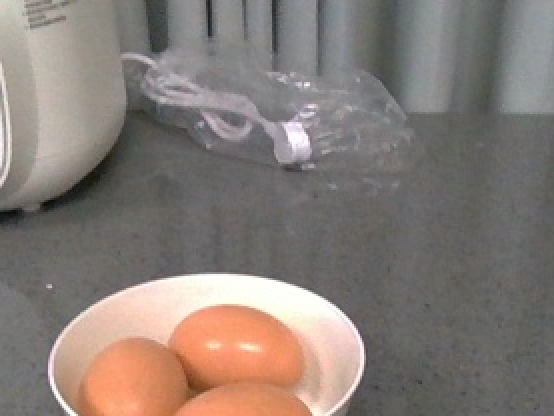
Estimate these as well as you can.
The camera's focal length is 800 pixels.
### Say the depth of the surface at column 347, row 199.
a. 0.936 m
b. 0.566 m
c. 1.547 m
b

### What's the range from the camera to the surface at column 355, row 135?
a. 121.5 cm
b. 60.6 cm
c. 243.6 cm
b

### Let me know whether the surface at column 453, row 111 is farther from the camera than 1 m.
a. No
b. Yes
a

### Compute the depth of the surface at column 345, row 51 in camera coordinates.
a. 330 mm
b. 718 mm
b

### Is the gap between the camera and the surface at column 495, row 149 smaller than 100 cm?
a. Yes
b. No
a

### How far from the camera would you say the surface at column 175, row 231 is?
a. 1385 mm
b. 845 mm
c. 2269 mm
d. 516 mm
d

